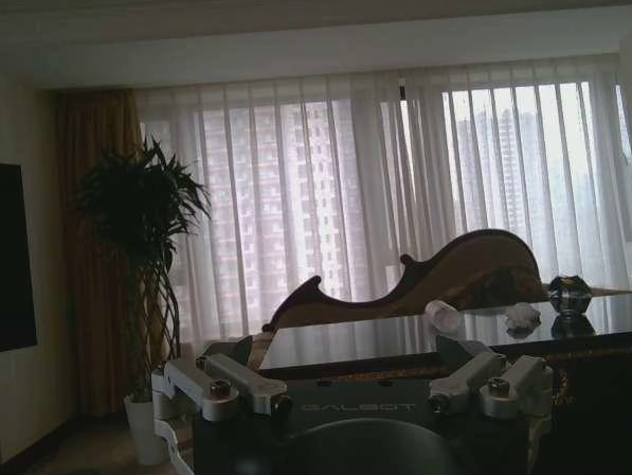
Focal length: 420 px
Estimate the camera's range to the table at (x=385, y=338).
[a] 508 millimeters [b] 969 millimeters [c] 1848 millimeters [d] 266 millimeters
[b]
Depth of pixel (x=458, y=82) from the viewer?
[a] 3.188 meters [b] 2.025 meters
[a]
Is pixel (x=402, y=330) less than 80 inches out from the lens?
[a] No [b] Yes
[b]
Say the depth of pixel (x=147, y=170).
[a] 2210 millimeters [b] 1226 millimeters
[a]
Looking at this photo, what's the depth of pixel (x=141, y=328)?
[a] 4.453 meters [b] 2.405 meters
[b]
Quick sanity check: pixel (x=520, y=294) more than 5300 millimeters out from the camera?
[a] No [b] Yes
[a]
